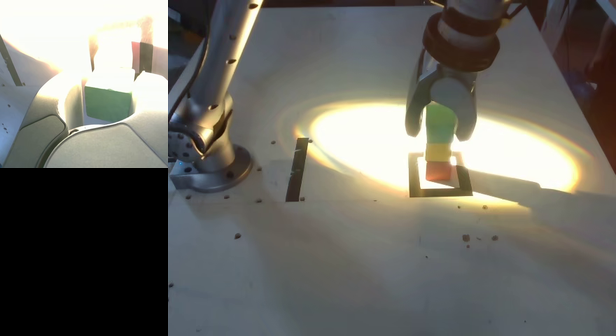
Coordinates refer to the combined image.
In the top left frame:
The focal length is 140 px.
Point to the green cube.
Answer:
[108, 103]

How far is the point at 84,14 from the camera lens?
20.5 cm

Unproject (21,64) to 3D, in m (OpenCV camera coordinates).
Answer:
(-0.130, -0.042, 0.281)

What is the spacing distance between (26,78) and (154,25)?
259 millimetres

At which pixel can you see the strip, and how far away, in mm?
[3, 53], 279 mm

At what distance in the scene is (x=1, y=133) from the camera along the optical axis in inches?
17.81

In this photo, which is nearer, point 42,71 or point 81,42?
point 81,42

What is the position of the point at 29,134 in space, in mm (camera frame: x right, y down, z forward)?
(-27, 25, 66)

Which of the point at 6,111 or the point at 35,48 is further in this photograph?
the point at 6,111

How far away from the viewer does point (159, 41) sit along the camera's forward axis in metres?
0.198

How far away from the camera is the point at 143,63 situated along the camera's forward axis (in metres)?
0.220

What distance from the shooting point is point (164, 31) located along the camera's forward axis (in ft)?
0.627

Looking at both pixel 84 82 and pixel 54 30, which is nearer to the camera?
pixel 54 30

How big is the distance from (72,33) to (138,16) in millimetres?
100

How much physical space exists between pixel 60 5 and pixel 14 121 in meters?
0.341

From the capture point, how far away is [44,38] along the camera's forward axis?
240 mm

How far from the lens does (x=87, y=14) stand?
0.204 metres

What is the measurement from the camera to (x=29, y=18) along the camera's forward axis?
22.9cm

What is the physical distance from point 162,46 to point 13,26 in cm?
25.2
